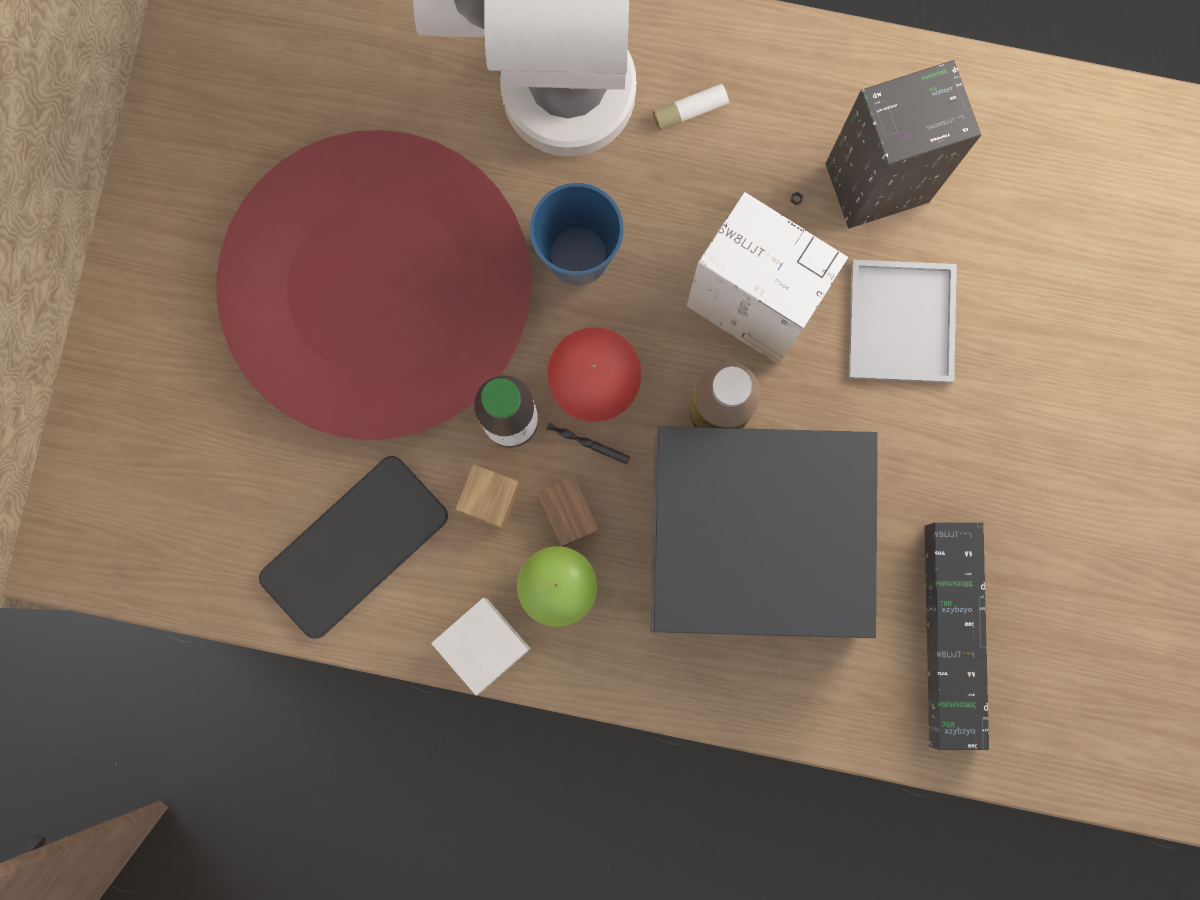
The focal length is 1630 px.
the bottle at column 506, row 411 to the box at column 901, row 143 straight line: 36cm
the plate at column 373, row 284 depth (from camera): 141cm
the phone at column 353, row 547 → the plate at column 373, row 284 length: 23cm
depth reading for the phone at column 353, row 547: 138cm
